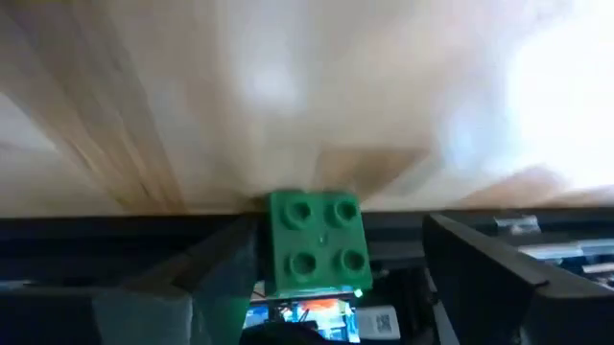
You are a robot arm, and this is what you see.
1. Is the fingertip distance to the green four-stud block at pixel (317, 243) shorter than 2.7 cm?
Yes
